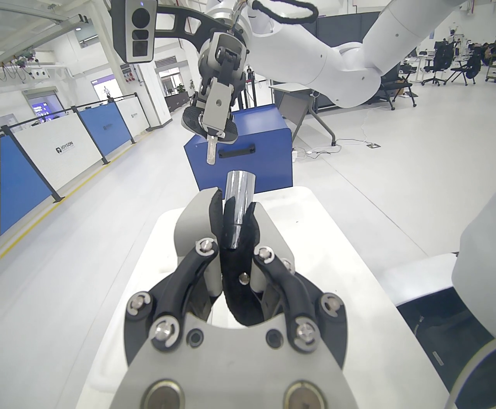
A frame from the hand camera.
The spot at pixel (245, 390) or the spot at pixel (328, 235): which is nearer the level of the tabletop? the spot at pixel (328, 235)
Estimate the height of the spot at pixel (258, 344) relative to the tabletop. 0.308 metres
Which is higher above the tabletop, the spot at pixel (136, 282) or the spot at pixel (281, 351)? the spot at pixel (281, 351)
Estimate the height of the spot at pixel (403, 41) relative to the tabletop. 0.414 metres
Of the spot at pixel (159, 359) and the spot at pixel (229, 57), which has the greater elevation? the spot at pixel (229, 57)
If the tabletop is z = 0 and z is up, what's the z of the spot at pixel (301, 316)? 0.305 metres
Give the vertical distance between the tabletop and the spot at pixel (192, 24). 0.447 metres
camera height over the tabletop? 0.376 metres
